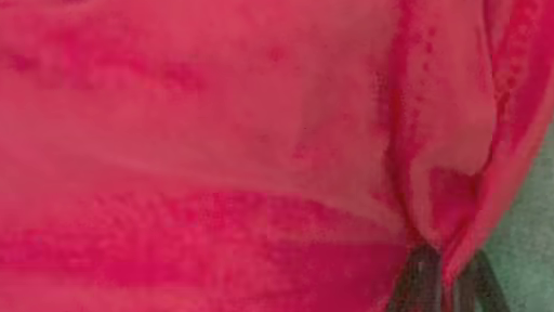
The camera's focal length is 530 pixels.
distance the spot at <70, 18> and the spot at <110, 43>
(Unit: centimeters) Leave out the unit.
0.8
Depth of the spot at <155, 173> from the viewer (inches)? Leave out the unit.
4.2
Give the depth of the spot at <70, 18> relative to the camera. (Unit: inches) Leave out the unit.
4.2
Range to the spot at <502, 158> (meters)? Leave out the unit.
0.077
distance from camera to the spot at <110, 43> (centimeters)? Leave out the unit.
10.3
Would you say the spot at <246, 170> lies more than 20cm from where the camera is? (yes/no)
No
